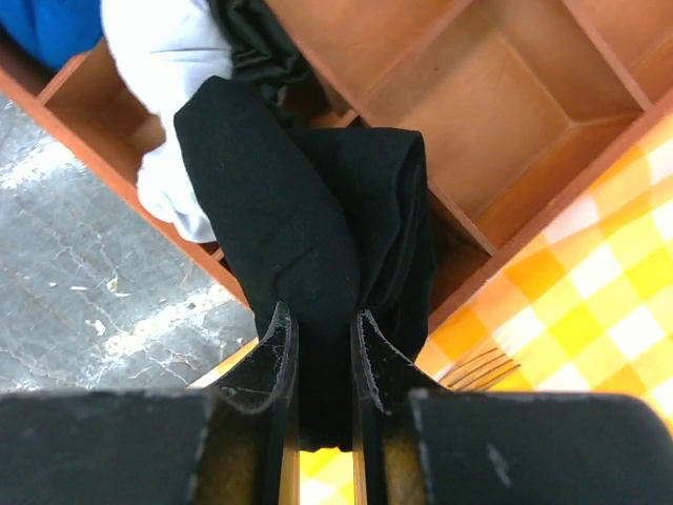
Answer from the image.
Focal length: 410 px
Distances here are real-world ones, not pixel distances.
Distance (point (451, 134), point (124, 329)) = 19.7 cm.
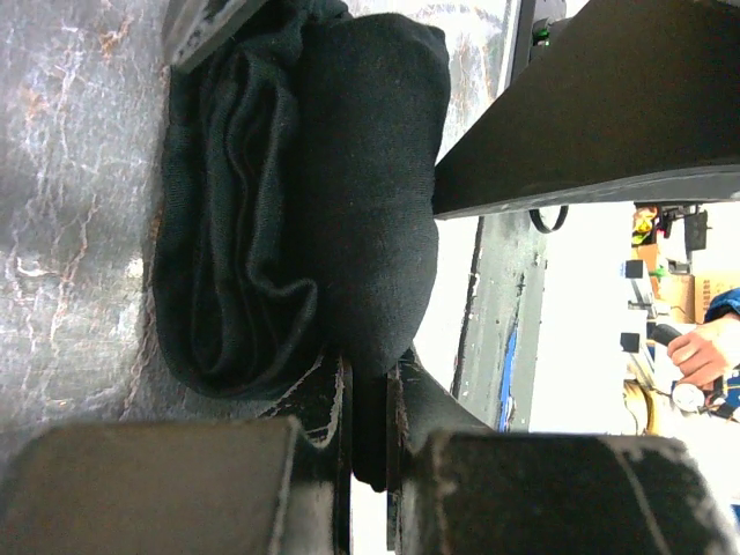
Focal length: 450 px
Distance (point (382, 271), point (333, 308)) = 1.4 cm.
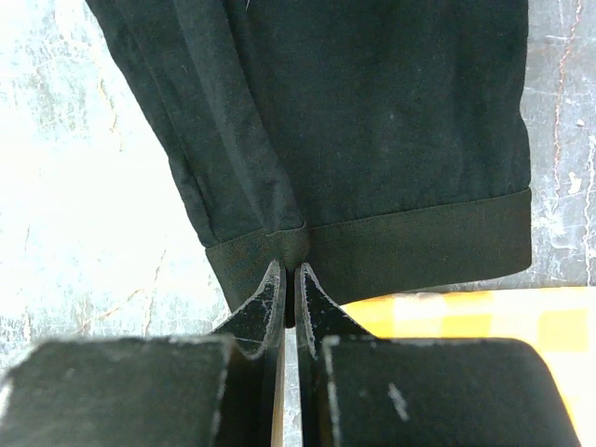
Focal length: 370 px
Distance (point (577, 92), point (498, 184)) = 6.0 cm.
